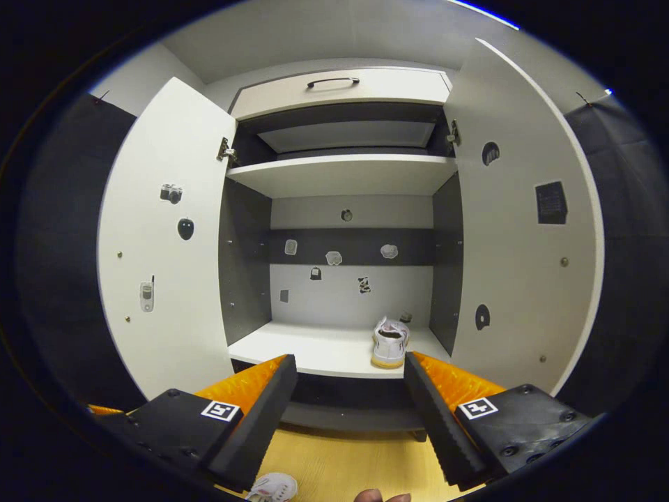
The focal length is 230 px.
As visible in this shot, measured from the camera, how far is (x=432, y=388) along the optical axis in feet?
0.282

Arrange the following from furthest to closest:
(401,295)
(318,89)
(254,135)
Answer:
(401,295) → (254,135) → (318,89)

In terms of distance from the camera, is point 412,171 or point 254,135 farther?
point 254,135

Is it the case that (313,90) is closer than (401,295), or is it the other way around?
(313,90)

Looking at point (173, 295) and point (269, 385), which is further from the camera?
point (173, 295)

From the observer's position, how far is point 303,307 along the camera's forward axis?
2.233 feet

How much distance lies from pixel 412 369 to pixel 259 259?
58.2 cm

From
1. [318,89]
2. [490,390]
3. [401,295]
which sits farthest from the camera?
[401,295]

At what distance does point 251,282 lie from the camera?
22.76 inches

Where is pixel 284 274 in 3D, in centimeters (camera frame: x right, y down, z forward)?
(-15.9, 8.3, 69.5)

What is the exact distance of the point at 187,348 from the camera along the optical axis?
0.961 feet

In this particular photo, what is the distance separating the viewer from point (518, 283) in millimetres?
176

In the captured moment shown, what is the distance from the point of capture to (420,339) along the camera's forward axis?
51.2cm

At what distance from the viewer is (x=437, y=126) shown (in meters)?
0.429

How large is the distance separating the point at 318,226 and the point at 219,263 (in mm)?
340

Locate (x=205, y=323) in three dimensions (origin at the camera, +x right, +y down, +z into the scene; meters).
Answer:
(-0.248, 0.155, 0.357)

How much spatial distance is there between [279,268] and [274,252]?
0.057 m

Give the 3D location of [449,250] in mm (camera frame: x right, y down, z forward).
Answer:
(254, -2, 451)

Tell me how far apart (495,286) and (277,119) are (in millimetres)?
566

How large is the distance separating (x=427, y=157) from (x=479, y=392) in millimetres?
422

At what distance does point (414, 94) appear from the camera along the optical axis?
0.345 m

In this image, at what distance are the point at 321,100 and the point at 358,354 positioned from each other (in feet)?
2.080

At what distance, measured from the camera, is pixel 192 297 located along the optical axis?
1.080 feet
